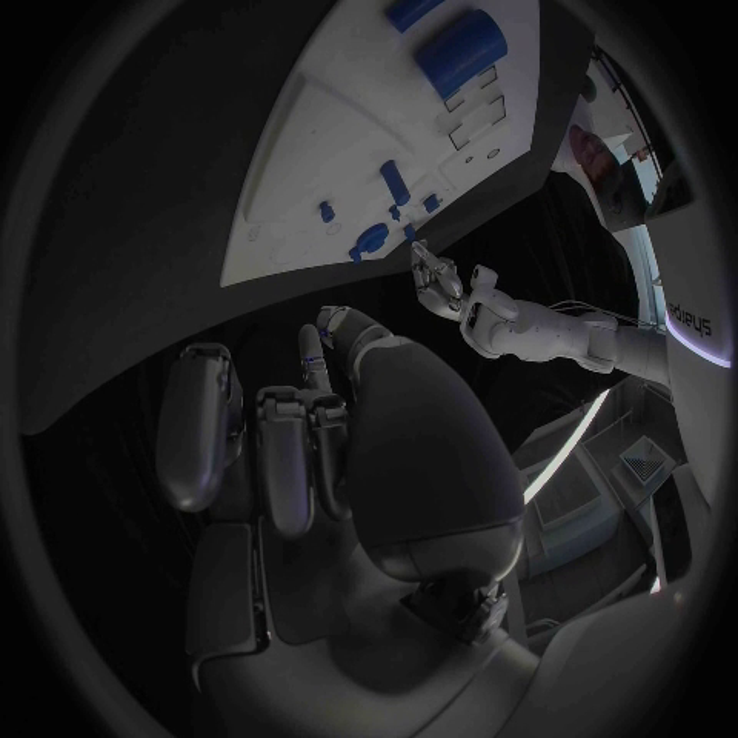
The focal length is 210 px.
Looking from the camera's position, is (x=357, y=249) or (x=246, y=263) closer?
(x=246, y=263)

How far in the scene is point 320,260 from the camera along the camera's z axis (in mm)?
324

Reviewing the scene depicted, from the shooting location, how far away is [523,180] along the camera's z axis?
352 mm

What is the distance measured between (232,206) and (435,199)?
0.297 m

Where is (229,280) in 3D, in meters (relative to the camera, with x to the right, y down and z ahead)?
(-0.172, -0.089, 0.220)

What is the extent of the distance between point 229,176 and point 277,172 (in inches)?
1.61

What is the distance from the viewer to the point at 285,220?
17.0cm

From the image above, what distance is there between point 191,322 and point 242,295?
8.6 cm

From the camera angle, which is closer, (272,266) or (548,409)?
(272,266)

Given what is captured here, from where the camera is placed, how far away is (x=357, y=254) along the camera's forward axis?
0.350 metres

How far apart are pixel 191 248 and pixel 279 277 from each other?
167mm

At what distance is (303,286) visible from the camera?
15.59 inches

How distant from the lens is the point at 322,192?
0.164 meters

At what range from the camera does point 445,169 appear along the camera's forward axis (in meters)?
0.222

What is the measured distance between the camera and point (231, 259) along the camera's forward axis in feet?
0.615

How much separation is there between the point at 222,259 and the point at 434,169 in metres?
0.283

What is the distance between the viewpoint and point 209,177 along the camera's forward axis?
101 mm

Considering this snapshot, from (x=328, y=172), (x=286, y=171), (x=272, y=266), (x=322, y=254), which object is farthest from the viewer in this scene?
(x=322, y=254)

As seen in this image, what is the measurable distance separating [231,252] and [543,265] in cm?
132.7

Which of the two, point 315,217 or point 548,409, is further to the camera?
point 548,409

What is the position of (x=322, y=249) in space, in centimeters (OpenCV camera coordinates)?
(-6.7, -14.8, 29.7)

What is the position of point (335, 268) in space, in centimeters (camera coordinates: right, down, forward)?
(-6.0, -16.5, 40.3)

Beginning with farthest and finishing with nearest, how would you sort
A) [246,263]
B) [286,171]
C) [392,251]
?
[392,251] > [246,263] > [286,171]
